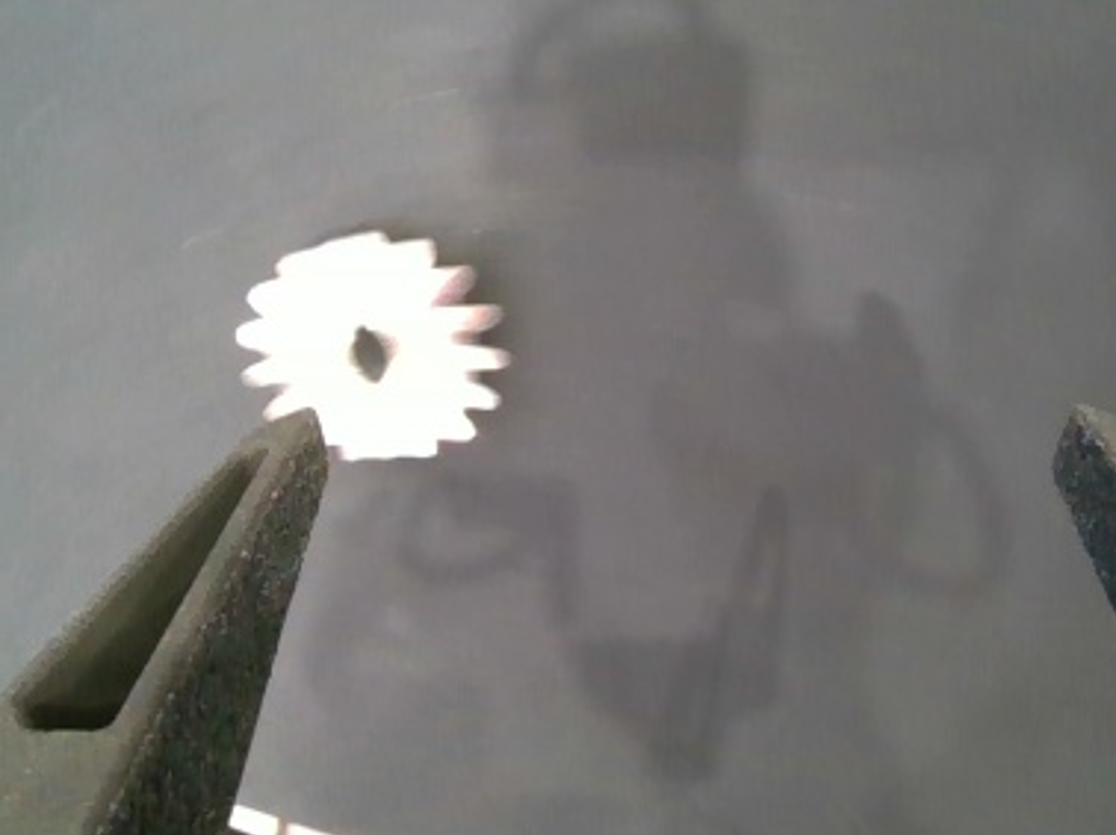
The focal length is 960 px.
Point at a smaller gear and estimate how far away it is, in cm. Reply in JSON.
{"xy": [364, 328], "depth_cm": 20.7}
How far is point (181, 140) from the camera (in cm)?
21.6
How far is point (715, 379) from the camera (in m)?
0.24
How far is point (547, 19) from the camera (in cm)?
20.5
